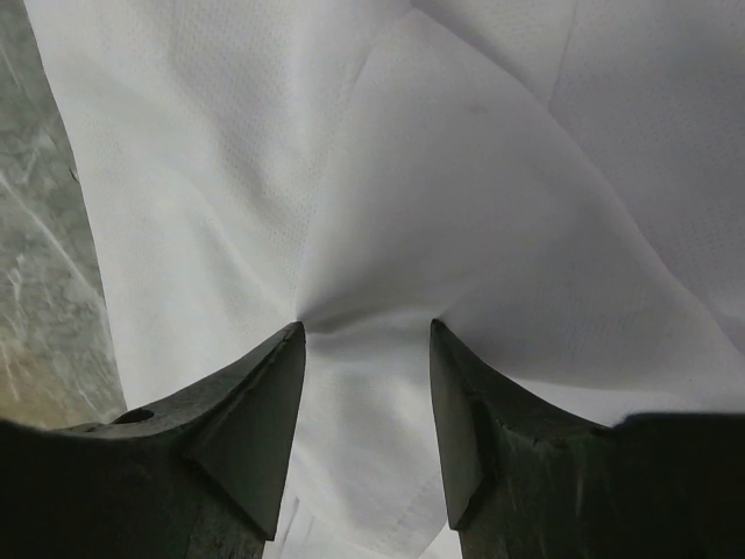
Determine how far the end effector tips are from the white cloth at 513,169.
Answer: About 2.7 inches.
